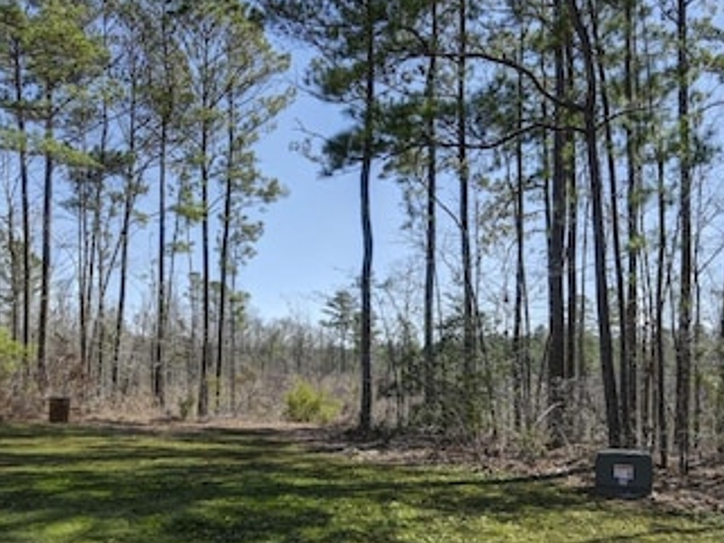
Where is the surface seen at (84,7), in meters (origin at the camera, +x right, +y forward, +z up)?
(-5.74, 15.11, 5.44)

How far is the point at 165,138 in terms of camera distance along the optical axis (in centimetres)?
1658

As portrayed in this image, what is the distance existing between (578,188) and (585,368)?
342 centimetres

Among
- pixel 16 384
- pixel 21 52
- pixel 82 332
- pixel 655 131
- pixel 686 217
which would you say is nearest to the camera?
pixel 655 131

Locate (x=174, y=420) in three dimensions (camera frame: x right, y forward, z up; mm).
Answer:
(-3331, 12472, -2686)

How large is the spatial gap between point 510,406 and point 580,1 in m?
4.62

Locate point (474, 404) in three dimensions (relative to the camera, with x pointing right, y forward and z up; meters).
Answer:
(1.34, 8.09, -1.58)

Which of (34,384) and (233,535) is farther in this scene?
(34,384)

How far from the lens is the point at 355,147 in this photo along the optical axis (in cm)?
728

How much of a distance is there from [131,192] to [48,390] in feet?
20.7

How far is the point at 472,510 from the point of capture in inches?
195

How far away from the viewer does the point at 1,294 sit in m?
18.7

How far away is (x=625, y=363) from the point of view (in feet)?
23.1

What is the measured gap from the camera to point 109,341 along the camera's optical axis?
19.7 m

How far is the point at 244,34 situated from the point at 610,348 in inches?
483

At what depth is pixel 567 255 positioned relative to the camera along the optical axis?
10.7 m

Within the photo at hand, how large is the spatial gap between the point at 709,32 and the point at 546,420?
537cm

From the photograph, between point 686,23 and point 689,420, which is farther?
point 686,23

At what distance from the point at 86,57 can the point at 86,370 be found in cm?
587

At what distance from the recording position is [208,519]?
14.5 feet

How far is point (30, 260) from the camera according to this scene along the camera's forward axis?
55.9 ft

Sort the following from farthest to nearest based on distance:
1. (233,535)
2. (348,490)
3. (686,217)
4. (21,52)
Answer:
(21,52)
(686,217)
(348,490)
(233,535)

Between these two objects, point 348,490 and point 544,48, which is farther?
point 544,48
